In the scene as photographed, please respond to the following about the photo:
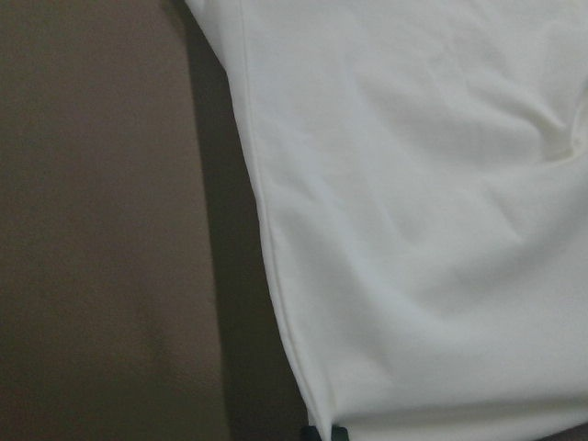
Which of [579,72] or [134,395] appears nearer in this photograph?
[134,395]

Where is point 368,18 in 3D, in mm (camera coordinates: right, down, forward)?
(44, -121, 253)

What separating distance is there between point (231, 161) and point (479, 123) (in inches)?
5.59

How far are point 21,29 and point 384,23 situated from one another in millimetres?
197

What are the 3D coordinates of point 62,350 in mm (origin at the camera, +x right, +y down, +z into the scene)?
(-94, 52, 173)

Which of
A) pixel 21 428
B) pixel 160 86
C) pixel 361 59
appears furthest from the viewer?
pixel 361 59

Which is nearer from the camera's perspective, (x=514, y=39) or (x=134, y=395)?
(x=134, y=395)

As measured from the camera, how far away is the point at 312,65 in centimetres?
23.2

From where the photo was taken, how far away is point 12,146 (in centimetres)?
19.4

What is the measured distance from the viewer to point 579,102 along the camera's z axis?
264mm

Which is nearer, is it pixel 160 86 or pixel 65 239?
pixel 65 239

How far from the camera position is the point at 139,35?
227 mm

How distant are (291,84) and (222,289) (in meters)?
0.112

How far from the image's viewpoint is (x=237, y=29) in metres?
0.221

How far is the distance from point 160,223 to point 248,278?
0.157 ft

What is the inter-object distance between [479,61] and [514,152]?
6.2 cm

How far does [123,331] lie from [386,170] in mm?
145

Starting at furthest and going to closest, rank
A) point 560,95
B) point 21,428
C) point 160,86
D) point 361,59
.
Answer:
point 560,95 → point 361,59 → point 160,86 → point 21,428

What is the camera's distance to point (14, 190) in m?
0.188

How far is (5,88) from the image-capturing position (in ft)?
0.663

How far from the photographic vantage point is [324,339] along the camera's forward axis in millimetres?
178

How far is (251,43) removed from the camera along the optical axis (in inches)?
8.88

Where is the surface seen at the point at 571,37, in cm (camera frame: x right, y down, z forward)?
(18.5, -12.4, 28.3)
